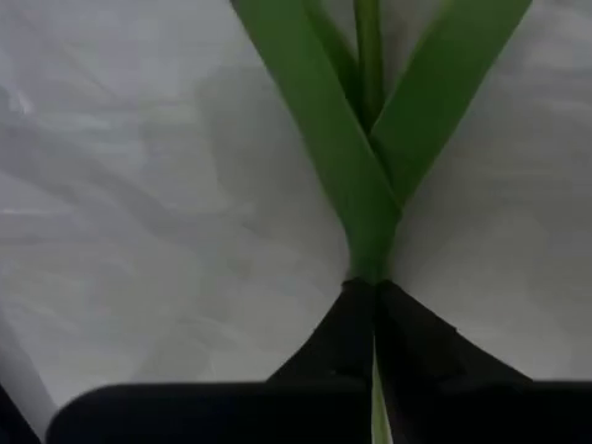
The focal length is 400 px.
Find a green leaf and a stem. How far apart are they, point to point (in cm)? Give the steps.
Green leaf: at (468, 35), depth ~ 7.2 cm
Stem: at (369, 36), depth ~ 7.7 cm
Difference in the image plane ~ 1.8 cm
Depth difference = 7.7 - 7.2 = 0.5 cm
Distance = sqrt(difference in the image plane**2 + depth difference**2) = sqrt(1.8**2 + 0.5**2) = 1.9 cm
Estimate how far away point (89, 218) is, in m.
0.107
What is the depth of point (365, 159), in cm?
8.7
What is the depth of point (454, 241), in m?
0.096
